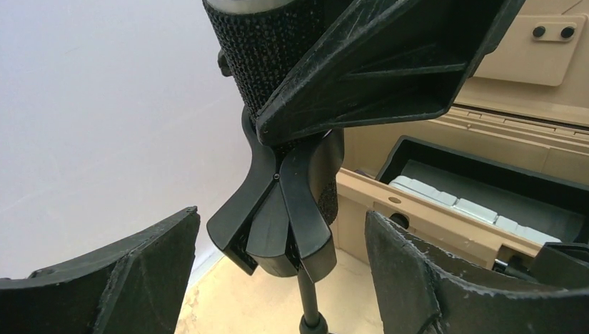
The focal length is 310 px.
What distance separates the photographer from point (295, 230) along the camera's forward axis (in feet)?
0.407

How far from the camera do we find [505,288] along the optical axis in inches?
2.44

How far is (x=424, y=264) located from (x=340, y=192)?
0.296m

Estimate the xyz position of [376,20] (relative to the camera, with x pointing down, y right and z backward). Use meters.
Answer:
(-0.047, 0.027, -0.099)

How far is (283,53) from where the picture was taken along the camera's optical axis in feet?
0.384

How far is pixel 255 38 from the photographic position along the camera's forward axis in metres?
0.114

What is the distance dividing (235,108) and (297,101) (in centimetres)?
40.5

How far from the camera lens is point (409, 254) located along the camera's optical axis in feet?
0.301

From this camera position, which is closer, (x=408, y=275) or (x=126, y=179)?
(x=408, y=275)

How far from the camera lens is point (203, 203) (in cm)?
49.6

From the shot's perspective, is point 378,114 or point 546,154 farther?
point 546,154

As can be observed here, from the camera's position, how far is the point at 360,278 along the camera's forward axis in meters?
0.449

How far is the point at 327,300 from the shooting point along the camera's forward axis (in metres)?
0.427

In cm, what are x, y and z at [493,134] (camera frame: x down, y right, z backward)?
(-4.6, 28.6, -43.4)

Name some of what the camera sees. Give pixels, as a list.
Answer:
- pole (308, 301)

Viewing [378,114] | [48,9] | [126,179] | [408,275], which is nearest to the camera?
[408,275]

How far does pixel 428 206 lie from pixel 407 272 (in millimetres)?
245

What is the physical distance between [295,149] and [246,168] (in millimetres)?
434
